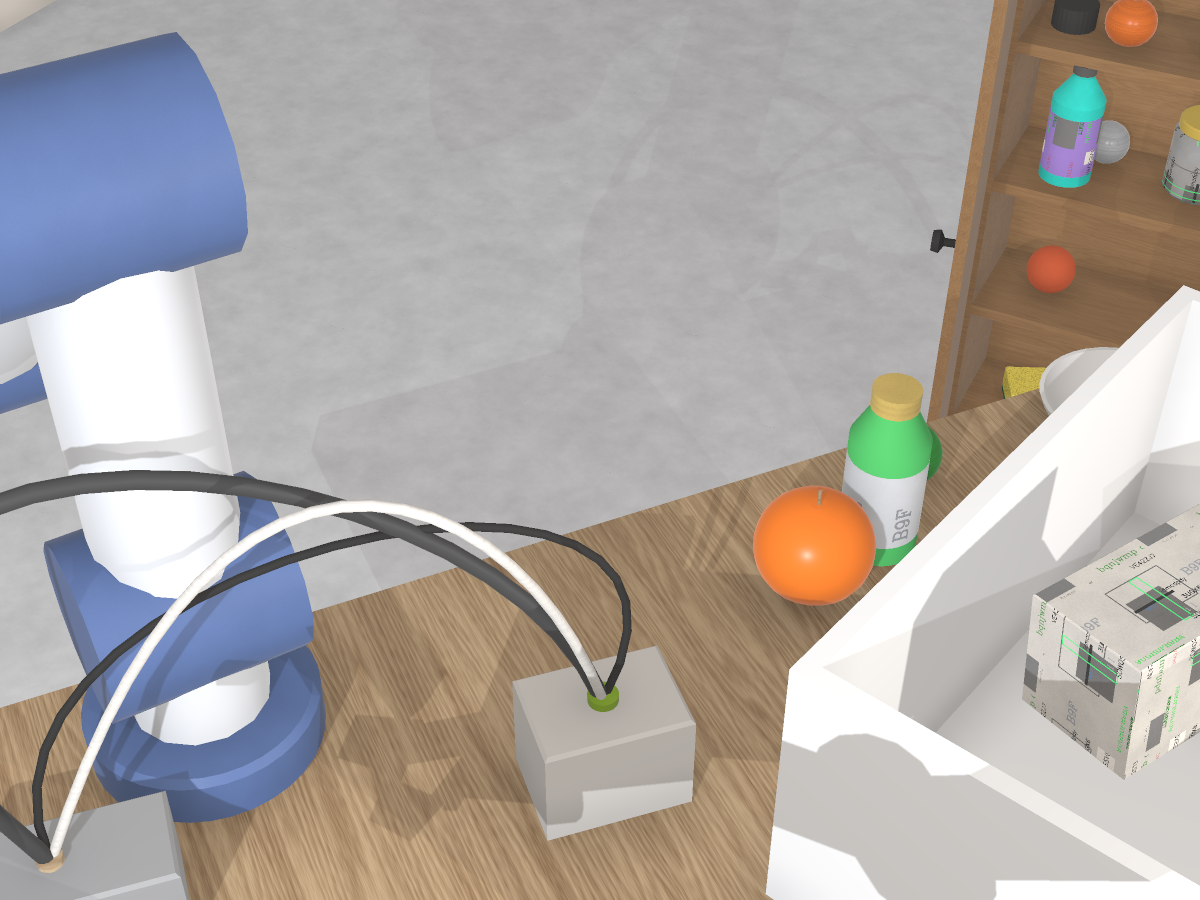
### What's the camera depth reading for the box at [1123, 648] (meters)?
The scene depth at the box at [1123, 648] is 0.775 metres.

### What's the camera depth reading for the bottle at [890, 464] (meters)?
The scene depth at the bottle at [890, 464] is 1.007 metres.

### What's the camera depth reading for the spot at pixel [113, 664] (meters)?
The scene depth at the spot at pixel [113, 664] is 0.826 metres.

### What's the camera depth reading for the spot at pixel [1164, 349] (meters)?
The scene depth at the spot at pixel [1164, 349] is 0.986 metres.

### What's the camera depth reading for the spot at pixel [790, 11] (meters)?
The scene depth at the spot at pixel [790, 11] is 3.561 metres.

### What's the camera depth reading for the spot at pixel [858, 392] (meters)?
The scene depth at the spot at pixel [858, 392] is 2.567 metres.

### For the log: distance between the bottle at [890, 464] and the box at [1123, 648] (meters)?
The actual distance between the bottle at [890, 464] and the box at [1123, 648] is close to 0.255 metres.

